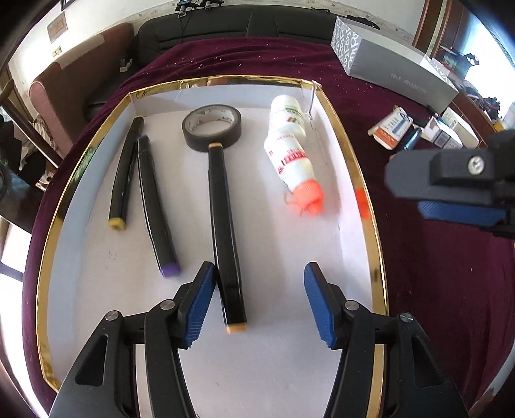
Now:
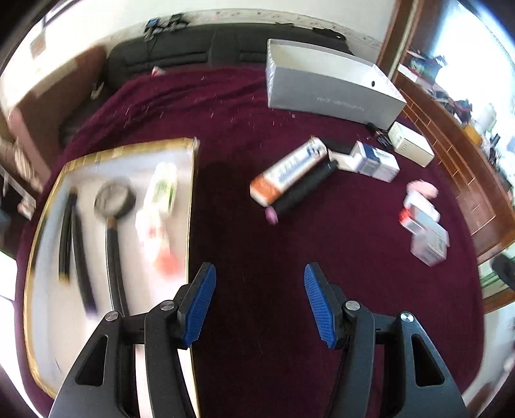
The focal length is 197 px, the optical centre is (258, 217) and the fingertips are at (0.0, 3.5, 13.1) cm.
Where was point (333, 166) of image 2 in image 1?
[418, 133]
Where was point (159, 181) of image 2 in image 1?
[289, 106]
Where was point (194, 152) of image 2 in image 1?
[315, 91]
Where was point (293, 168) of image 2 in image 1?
[397, 125]
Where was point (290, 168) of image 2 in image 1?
[395, 124]
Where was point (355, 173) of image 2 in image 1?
[432, 143]
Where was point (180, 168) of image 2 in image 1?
[300, 104]
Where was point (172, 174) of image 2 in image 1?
[298, 105]
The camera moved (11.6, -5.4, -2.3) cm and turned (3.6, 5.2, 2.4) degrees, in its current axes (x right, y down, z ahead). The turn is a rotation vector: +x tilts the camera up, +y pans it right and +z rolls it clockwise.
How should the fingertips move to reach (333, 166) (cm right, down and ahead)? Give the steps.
Match in image 1: (418, 133)
Lens distortion: too large to triangulate
Depth: about 25.5 cm
Right of the camera: about 10.5 cm
Down from the camera: about -7.2 cm
Offset = (right, down, depth) - fingertips = (10.5, -7.2, 25.5) - (0.0, 3.5, 13.1) = (10.5, -10.7, 12.4) cm
Between the fingers? no
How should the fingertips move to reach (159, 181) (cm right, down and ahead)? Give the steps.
Match in image 1: (289, 106)
Lens distortion: too large to triangulate
Depth: about 19.3 cm
Right of the camera: about -10.7 cm
Down from the camera: about -3.9 cm
Offset = (right, down, depth) - fingertips = (-10.7, -3.9, 19.3) - (0.0, 3.5, 13.1) = (-10.7, -7.4, 6.2) cm
Between the fingers? no
